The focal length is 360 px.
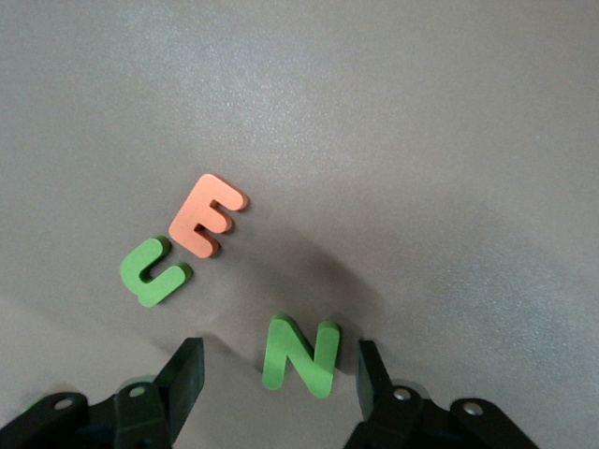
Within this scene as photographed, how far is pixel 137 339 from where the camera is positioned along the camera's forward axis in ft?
0.530

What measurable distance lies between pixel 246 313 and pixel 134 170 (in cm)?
7.7

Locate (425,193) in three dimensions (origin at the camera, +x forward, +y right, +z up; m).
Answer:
(0.145, 0.049, 0.014)

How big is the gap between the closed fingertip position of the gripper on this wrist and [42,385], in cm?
11.2

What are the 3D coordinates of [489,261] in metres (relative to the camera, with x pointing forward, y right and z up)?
(0.146, 0.076, -0.013)

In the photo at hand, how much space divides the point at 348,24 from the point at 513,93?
0.224ft

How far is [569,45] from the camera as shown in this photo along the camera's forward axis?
0.134m

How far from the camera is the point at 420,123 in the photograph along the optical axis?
0.141 m

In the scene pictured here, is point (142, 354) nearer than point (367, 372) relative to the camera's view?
No

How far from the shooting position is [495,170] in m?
0.142

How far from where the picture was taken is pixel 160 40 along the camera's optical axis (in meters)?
0.143

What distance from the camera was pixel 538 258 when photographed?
14.5cm

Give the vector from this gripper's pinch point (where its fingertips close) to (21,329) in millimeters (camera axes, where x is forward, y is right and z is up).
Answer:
(0, -118, 16)

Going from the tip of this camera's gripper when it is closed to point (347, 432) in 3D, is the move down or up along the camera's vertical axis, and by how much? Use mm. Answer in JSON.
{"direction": "down", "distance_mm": 29}

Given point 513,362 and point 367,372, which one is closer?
point 367,372

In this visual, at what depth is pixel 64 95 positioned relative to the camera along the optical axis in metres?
0.149

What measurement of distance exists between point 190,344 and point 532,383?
0.144 meters

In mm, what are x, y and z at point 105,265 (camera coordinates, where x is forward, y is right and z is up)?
(158, -86, -16)

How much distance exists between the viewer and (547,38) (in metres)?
0.134

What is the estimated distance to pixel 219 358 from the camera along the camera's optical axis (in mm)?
160

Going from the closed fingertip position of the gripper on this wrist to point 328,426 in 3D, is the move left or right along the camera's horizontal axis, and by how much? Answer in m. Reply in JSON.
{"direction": "right", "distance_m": 0.022}

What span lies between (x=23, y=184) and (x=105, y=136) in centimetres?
4.3

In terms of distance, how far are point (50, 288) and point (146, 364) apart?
2.16 inches

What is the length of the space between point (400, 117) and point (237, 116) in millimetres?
64
